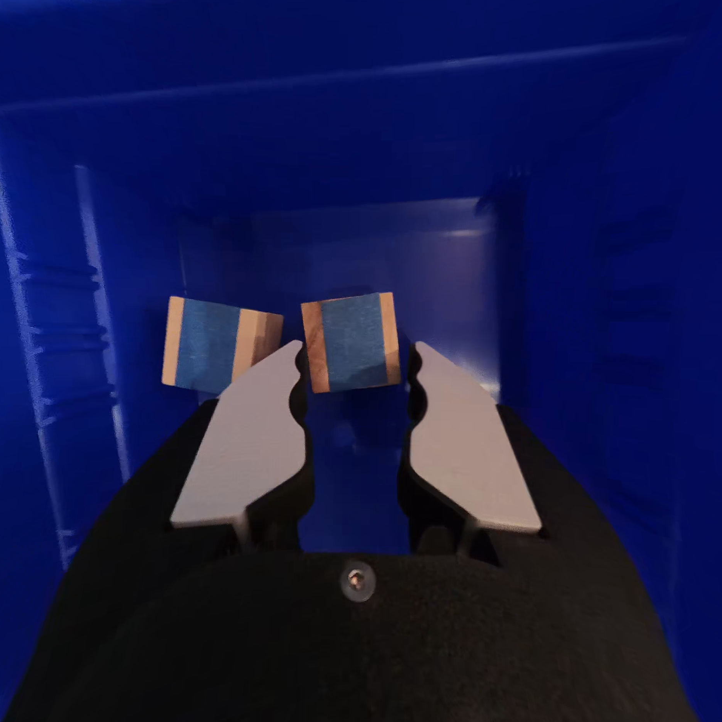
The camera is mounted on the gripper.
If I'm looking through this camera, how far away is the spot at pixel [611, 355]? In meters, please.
0.11 meters
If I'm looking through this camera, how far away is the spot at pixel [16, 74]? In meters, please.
0.08 meters
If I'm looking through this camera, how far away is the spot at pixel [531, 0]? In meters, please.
0.07 meters
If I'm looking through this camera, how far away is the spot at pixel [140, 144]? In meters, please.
0.11 meters
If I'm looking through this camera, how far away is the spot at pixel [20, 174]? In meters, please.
0.10 meters
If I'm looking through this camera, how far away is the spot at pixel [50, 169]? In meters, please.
0.11 meters
